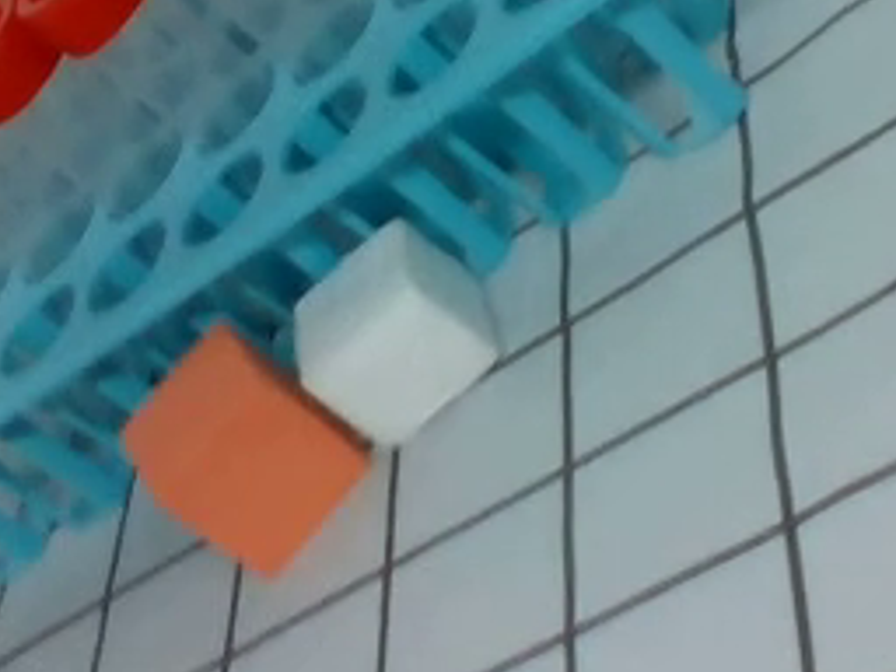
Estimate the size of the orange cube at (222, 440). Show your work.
Actual size ≈ 4.9 cm
Endpoints: (157, 386), (321, 523)
Size in the image = sqrt((321 - 157)^2 + (523 - 386)^2) = 214 px
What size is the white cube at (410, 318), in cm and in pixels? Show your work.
Actual size ≈ 4.1 cm
Endpoints: (327, 401), (461, 268)
Size in the image = sqrt((461 - 327)^2 + (401 - 268)^2) = 189 px
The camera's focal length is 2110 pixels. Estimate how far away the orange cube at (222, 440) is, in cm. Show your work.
Distance from the camera = focal length * actual size / size in the image = 2110 * 4.9 / 214 = 48.3 cm
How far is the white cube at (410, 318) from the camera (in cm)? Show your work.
Distance from the camera = focal length * actual size / size in the image = 2110 * 4.1 / 189 = 45.8 cm
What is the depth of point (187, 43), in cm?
48.7
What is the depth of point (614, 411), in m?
0.41
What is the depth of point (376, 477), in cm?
45.5
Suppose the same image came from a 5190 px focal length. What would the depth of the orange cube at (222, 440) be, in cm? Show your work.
Distance from the camera = focal length * actual size / size in the image = 5190 * 4.9 / 214 = 118.8 cm
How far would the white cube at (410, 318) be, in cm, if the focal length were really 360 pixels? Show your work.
Distance from the camera = focal length * actual size / size in the image = 360 * 4.1 / 189 = 7.8 cm
